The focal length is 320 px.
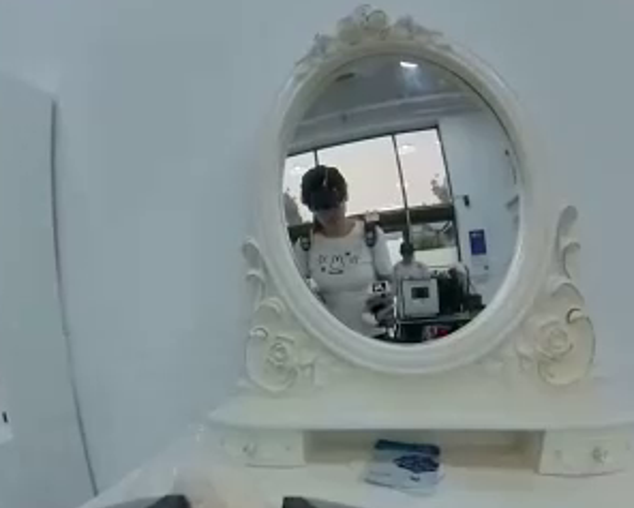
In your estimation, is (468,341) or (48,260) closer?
(468,341)

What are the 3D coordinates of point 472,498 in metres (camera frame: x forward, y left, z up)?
(0.367, -0.237, -0.315)

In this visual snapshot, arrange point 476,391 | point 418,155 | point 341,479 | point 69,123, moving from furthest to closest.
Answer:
point 69,123 > point 418,155 > point 476,391 > point 341,479

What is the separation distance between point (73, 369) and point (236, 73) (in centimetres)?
97.3

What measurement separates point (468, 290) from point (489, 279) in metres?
0.04

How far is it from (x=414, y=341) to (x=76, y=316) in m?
0.93

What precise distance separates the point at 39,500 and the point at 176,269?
0.82 metres

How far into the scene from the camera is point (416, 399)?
539 mm

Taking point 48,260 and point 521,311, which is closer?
point 521,311

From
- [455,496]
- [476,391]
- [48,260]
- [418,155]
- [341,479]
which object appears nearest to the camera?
[455,496]

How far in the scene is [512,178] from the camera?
60.4 centimetres

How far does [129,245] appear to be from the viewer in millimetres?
773

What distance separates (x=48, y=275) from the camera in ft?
2.57

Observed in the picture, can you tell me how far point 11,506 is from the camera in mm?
439

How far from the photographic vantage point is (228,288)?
2.281 ft

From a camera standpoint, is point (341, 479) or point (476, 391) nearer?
point (341, 479)

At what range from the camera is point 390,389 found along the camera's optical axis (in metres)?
0.56

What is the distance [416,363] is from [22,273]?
1.04 meters

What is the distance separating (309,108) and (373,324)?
0.45m

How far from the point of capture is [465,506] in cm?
35.1

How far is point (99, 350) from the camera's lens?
30.21 inches

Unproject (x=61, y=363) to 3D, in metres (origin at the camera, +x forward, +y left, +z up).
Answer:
(0.755, 0.780, -0.308)

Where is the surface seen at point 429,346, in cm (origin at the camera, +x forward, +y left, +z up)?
(57.2, -20.5, -15.5)
